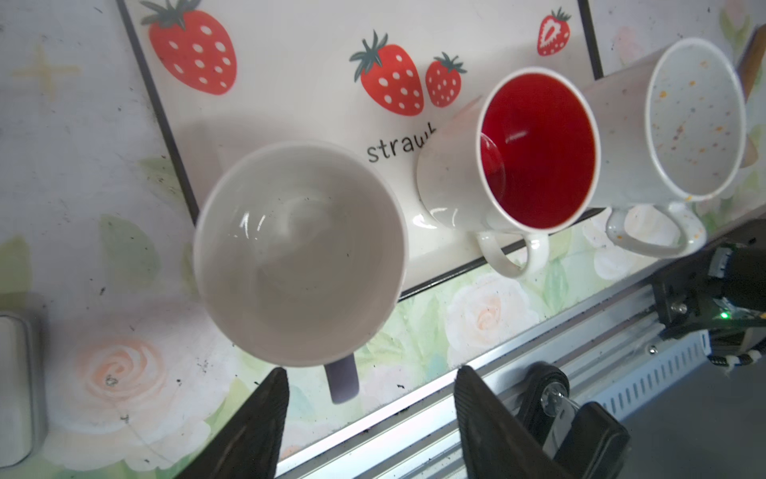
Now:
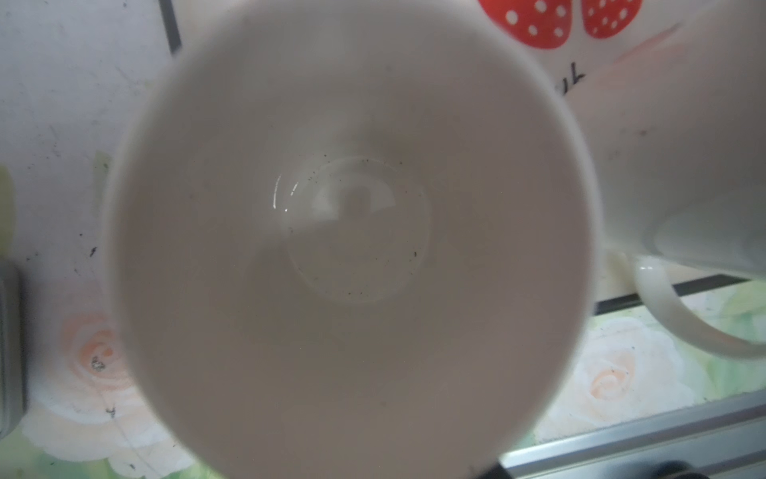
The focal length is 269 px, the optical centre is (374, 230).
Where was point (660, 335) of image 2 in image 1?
[512, 281]
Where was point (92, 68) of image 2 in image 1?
[95, 155]
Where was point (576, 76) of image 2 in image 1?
[431, 129]
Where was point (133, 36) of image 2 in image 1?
[127, 130]
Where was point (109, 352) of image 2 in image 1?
[121, 369]
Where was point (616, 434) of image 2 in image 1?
[499, 351]
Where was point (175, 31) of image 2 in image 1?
[167, 129]
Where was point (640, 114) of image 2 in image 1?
[445, 159]
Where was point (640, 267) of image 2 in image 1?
[482, 238]
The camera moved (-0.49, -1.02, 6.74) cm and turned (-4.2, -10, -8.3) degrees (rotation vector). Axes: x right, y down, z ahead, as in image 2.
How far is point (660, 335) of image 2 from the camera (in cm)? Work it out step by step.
Match in image 1: (512, 281)
Lens distortion: small
Without the rotation = (512, 281) rotated by (4.2, 10, 8.3) degrees = (566, 290)
Parallax in x = 566 - 660 = -94 px
Pixels from centre = 566 - 374 = 192 px
Depth = (focal length * move right - pixels from centre * move ahead) / parallax = (269 * (-0.49) - 192 * 6.74) / (-94) = (-131.81 - 1294.08) / (-94) = -1425.89 / (-94) = 15.2 cm
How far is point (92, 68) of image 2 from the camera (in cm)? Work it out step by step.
Match in image 1: (95, 155)
Lens distortion: small, but non-square pixels can throw off triangulation
Estimated depth ≈ 12.2 cm
